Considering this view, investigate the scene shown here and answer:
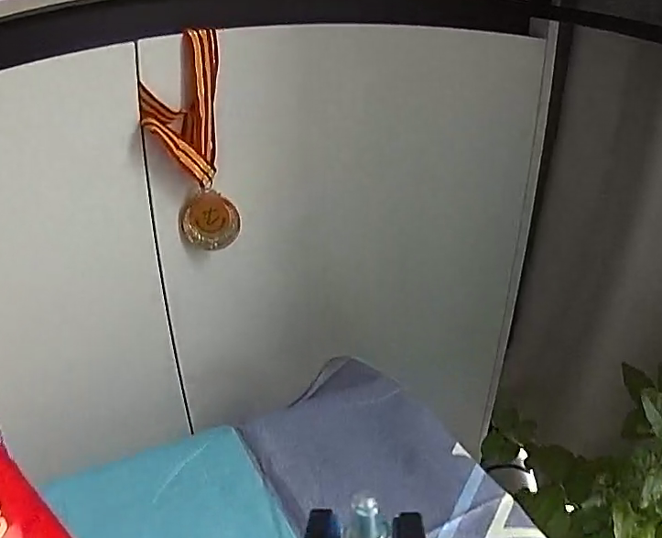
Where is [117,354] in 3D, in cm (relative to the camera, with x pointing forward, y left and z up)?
(59.6, 24.1, -8.7)

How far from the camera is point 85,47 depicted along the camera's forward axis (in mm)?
463

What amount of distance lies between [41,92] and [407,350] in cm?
59.6

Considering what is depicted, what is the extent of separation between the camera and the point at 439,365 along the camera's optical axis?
33.91 inches

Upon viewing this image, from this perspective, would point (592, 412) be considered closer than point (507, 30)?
No

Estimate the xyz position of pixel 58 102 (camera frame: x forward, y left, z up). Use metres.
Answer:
(0.465, 0.251, 0.165)

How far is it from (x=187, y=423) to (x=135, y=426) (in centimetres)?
7.0

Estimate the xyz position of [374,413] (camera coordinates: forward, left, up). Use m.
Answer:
(0.469, -0.037, -0.123)

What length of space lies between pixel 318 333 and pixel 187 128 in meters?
0.318

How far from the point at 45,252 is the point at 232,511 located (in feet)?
1.052

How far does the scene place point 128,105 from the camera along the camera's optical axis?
499 mm

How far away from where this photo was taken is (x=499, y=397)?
104.2 centimetres

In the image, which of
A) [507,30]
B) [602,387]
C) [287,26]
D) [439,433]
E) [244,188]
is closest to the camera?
[439,433]

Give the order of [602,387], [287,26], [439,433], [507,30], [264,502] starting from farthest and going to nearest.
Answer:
[602,387], [507,30], [287,26], [439,433], [264,502]

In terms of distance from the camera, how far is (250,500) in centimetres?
38.3

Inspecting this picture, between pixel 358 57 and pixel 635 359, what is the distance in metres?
0.564

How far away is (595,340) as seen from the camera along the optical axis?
0.798 m

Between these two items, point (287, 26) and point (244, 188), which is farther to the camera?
point (244, 188)

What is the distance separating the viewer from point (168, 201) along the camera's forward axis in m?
0.558

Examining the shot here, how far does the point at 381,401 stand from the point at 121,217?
31.3cm

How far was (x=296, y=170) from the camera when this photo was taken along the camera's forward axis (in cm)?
61.1

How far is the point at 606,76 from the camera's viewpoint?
0.698 metres

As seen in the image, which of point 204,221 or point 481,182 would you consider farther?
point 481,182
